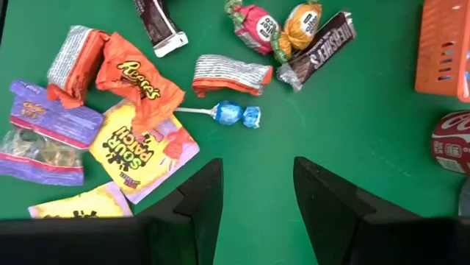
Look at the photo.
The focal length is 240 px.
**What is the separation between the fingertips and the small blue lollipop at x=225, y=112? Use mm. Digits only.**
105

